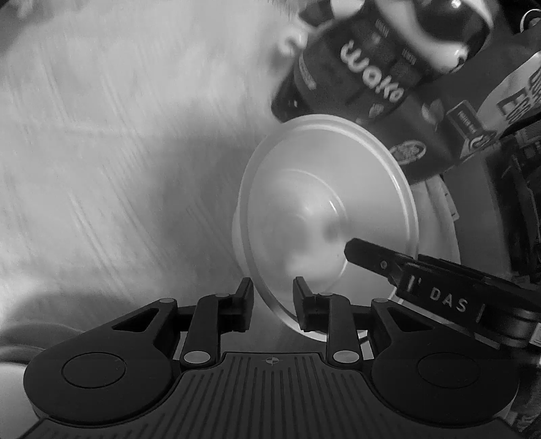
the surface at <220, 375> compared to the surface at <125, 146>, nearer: The surface at <220, 375>.
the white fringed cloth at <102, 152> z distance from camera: 16.2 centimetres.
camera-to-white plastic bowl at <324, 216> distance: 20.1 centimetres.
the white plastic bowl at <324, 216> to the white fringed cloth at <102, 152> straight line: 18.7 centimetres.
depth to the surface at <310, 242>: 19.9 centimetres.
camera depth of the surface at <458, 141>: 19.1 centimetres.
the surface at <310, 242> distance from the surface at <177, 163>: 12.3 centimetres.
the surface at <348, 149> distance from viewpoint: 17.9 centimetres.
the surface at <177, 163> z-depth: 19.2 centimetres.
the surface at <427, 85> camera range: 16.6 centimetres.
